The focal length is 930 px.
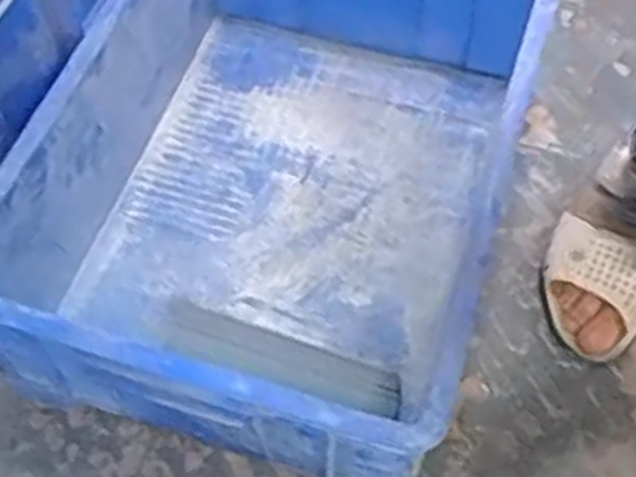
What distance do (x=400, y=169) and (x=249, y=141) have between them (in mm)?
147

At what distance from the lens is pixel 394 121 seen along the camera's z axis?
90.2 centimetres

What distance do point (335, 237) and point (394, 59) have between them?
9.08 inches

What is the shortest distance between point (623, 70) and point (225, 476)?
56.6 cm

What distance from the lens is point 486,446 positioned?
73.1cm

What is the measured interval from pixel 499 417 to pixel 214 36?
1.589ft

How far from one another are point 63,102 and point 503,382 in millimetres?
413

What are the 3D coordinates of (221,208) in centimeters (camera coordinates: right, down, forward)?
(-8.9, -2.7, 84.9)

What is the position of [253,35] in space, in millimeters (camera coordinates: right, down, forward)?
(-69, -215, 971)

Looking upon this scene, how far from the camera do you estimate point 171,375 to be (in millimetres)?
579

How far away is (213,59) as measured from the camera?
0.948 metres

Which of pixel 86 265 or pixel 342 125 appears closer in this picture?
pixel 86 265

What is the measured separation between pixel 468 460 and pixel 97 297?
337 mm

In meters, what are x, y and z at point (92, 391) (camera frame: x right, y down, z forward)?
(-0.177, 0.120, 0.721)

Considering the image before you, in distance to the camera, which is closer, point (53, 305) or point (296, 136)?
point (53, 305)

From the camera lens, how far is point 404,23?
925mm

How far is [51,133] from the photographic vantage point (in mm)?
693

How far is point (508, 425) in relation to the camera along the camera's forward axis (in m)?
0.742

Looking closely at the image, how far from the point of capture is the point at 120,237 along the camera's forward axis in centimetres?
82.7

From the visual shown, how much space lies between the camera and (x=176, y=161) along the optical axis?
87.8cm
